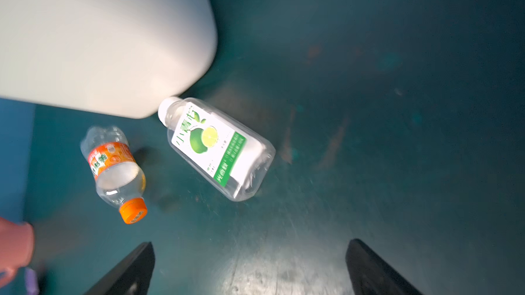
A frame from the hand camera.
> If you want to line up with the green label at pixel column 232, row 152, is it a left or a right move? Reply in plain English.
Easy: left.
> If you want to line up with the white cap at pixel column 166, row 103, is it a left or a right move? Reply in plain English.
Easy: left.
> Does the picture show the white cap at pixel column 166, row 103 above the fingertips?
Yes.
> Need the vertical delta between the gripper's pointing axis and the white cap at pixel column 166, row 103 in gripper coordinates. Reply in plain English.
Shift 0.011 metres up to line up.
